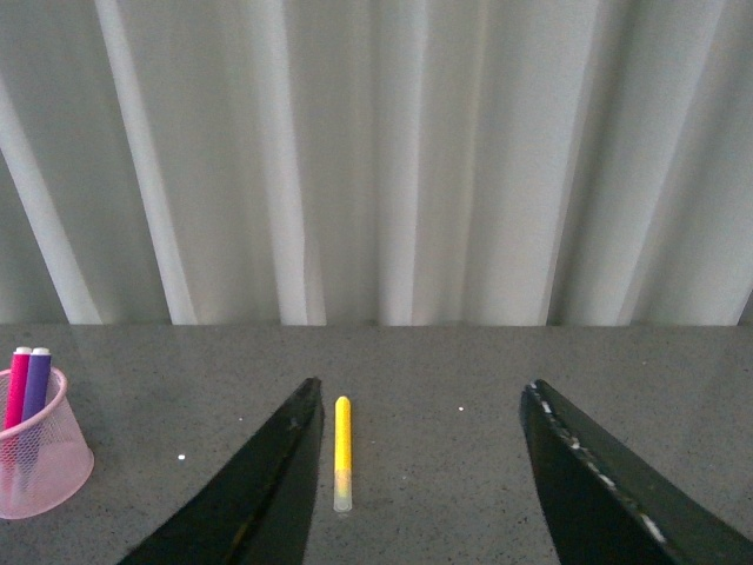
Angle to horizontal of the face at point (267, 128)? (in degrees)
90 deg
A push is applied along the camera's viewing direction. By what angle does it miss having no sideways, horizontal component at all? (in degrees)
63 deg
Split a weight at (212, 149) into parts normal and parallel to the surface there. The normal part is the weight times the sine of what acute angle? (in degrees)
3 deg
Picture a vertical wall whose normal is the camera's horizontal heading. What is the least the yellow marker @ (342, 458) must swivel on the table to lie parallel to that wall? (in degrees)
86 deg
